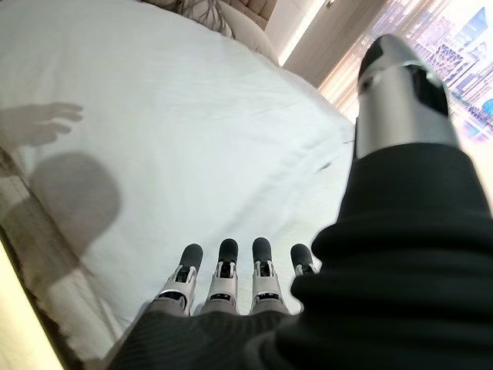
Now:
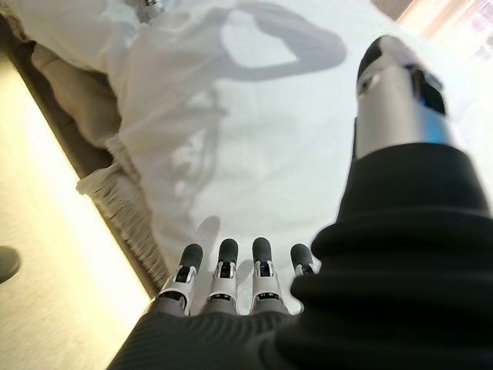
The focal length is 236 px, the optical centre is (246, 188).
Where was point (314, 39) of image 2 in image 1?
[125, 94]
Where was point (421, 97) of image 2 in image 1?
on the gripper
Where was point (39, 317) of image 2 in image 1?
out of view
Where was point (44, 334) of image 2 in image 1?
out of view
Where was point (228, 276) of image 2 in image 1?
on the gripper
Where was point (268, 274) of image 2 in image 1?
on the gripper
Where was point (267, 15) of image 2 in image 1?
[97, 77]
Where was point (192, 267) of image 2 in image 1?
on the gripper
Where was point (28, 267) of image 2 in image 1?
out of view
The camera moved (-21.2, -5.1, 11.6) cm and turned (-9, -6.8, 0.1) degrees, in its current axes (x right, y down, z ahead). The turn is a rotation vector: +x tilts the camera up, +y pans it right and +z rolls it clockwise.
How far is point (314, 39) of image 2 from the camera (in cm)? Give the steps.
Same point in image 1: (125, 94)
Lens distortion: small
Without the rotation = (125, 94) rotated by (9, 6.8, -0.1) degrees = (151, 55)
Shift in x = 151 - 314 = -163 px
Pixels from centre = 151 - 246 = -95 px
Depth = (focal length * move right - pixels from centre * move ahead) / shift = (236 * (-21.2) - (-95) * 11.6) / (-163) = (-5003.2 - (-1102)) / (-163) = -3901.2 / (-163) = 23.9 cm
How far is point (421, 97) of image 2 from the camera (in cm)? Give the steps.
Same point in image 1: it moves with the camera, so can't triangulate
Depth by eye ≈ 5.9 cm
